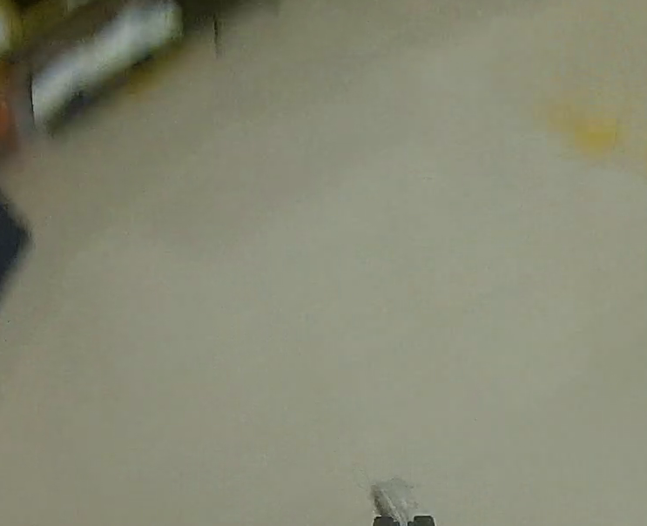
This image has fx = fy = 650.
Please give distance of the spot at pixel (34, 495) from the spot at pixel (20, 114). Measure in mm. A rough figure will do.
782 millimetres
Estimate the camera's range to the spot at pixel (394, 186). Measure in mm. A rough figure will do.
516 millimetres
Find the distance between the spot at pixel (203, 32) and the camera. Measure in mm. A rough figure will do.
1055 millimetres
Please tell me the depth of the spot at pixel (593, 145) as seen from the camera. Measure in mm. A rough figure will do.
458 millimetres
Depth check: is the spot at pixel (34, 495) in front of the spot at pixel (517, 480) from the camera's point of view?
no
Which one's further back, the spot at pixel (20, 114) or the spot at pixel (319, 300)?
the spot at pixel (20, 114)
